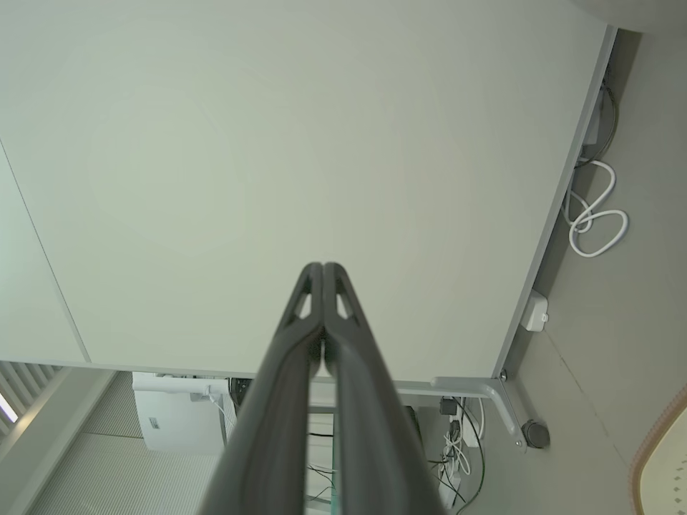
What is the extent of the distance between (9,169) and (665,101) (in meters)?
1.25

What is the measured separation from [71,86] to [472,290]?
0.95m

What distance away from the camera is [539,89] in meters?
0.64

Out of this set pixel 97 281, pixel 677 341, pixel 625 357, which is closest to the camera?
pixel 677 341

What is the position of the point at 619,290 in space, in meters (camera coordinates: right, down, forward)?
(0.515, 0.061, 0.664)

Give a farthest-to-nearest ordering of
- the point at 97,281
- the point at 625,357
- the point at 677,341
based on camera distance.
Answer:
1. the point at 97,281
2. the point at 625,357
3. the point at 677,341

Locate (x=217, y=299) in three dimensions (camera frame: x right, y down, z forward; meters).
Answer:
(-0.322, 0.106, 0.874)

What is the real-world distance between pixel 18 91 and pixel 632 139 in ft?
3.77

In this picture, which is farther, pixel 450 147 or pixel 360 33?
pixel 450 147

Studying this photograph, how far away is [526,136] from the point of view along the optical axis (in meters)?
0.68

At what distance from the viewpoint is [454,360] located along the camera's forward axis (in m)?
0.99

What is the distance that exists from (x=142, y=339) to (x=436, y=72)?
97.2 cm

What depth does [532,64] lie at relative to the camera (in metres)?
0.62

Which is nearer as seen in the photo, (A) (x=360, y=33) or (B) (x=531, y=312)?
(A) (x=360, y=33)

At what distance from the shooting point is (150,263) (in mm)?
817

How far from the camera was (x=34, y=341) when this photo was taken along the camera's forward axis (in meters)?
0.94

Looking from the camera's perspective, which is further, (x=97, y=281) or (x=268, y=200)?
(x=97, y=281)

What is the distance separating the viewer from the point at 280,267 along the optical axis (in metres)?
0.83

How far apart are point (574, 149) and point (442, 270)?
1.170 feet

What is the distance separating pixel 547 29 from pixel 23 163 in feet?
3.41

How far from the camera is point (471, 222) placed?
0.77m

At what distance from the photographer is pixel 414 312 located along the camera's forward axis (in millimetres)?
900

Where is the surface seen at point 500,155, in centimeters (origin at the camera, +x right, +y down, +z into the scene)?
(30.6, -20.0, 69.6)
